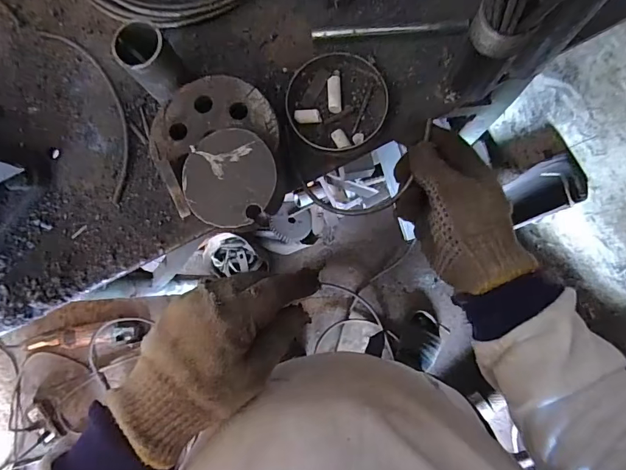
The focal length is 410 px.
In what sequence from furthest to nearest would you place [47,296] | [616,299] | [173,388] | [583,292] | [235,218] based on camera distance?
[583,292]
[616,299]
[47,296]
[235,218]
[173,388]

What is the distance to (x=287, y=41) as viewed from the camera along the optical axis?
387mm

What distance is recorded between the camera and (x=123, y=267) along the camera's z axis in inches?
14.88

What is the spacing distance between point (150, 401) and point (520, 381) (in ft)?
0.851

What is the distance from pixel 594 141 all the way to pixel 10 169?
2.766 ft

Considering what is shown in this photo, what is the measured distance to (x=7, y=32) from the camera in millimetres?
415

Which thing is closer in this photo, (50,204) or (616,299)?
(50,204)

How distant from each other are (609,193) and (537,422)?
24.60 inches

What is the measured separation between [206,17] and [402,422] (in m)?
0.390

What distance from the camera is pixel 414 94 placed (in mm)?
376

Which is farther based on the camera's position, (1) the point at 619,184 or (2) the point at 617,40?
(1) the point at 619,184

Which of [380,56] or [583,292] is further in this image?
[583,292]

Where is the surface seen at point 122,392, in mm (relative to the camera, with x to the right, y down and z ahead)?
(-127, 105, 273)

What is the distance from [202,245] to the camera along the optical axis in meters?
1.117

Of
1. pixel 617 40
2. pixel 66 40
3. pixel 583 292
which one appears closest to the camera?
pixel 66 40

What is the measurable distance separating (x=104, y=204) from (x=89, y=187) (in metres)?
0.022

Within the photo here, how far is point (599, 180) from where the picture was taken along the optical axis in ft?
2.462

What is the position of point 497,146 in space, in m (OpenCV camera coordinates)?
(0.463, -0.222, 1.019)

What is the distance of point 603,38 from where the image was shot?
0.604m

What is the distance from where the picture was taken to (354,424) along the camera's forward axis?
0.248 meters

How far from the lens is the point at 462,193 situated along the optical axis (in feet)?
1.003

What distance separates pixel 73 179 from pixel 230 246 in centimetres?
78.9

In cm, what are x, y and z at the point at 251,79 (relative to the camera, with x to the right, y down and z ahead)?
(-5.8, -14.7, 38.7)
